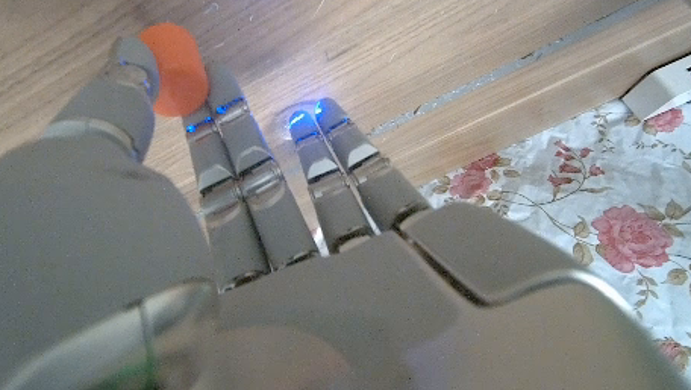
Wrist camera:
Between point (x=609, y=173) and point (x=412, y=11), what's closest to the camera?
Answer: point (x=412, y=11)
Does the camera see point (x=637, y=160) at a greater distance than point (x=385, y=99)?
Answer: yes
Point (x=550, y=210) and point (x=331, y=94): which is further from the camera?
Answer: point (x=550, y=210)
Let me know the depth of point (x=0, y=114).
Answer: approximately 155 millimetres
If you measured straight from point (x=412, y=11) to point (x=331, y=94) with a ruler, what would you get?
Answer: approximately 79 millimetres
